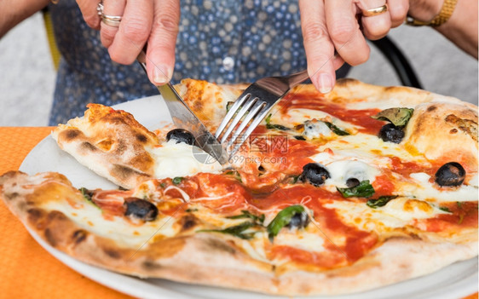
Of the two, the metal fork at (255,107) and the black olive at (141,209), the farther is the metal fork.
The distance between the lens and the knife blade at (189,122) is 0.60 metres.
The real-world distance between the black olive at (141,209) and the knife blade at (189,122) is approximately 0.11 metres.
